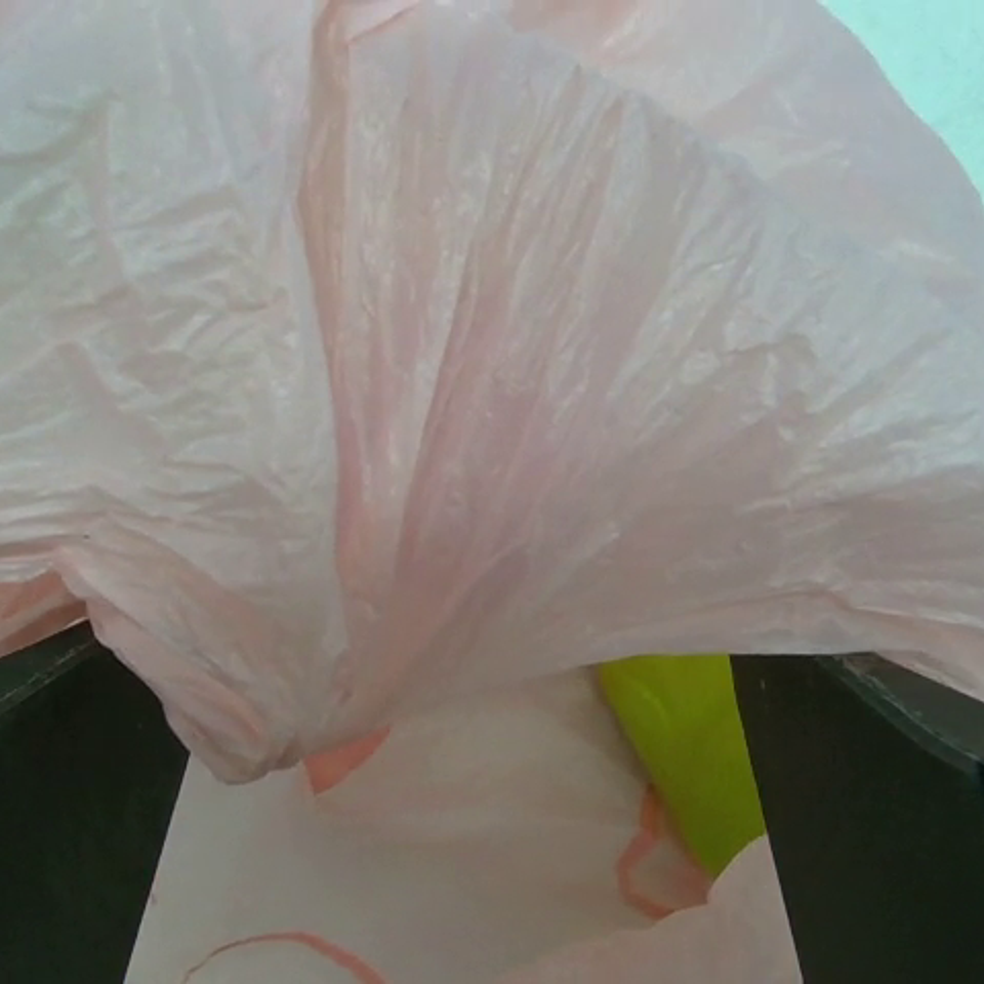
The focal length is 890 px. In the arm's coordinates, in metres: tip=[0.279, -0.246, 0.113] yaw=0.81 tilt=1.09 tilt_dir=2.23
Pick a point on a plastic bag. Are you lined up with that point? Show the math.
Plastic bag: pixel (398, 347)
Where the gripper would land if lowered straight down: (468, 603)
Gap right in the picture ~ -0.019 m
Gap up in the picture ~ 0.027 m
Picture right, in the arm's axes = (cos(yaw), sin(yaw)) = (cos(0.81), sin(0.81)) = (0.689, 0.724)
Picture up, in the arm's axes = (-sin(yaw), cos(yaw)) = (-0.724, 0.689)
Move = gap right * picture right + gap up * picture up = -0.019 * (0.689, 0.724) + 0.027 * (-0.724, 0.689) = (-0.033, 0.005) m
New position = tip + move = (0.279, -0.246) + (-0.033, 0.005) = (0.246, -0.241) m
Length of the move = sqrt((-0.033)**2 + 0.005**2) = 0.033 m
Lined up (within 0.02 m)? 0.033 >= 0.02, so no
